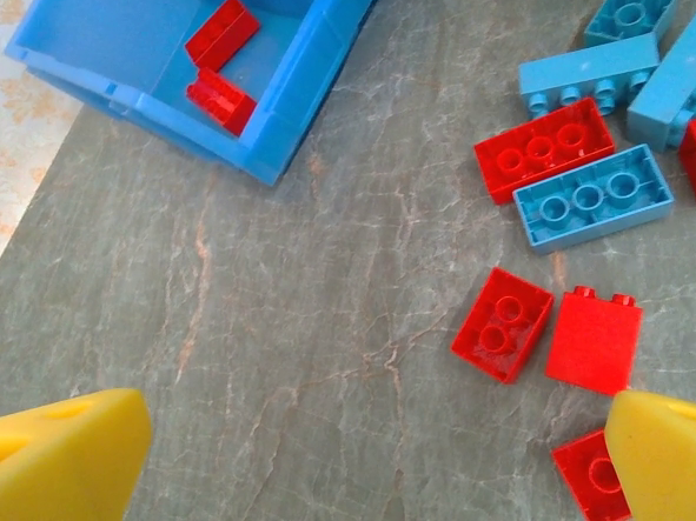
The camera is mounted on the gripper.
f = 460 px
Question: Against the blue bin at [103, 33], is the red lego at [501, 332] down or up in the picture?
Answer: down

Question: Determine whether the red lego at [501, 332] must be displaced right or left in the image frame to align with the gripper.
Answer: left

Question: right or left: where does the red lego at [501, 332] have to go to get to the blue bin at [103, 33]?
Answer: left

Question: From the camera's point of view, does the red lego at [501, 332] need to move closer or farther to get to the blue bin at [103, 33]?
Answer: farther

